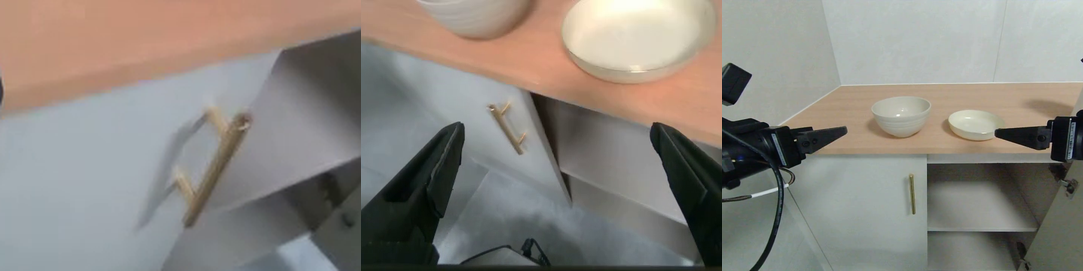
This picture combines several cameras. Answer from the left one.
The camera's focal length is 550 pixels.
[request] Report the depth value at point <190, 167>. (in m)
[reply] 0.500 m
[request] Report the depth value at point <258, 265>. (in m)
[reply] 1.114 m
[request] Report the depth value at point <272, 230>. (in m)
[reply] 1.027 m
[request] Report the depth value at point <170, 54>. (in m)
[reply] 0.261 m
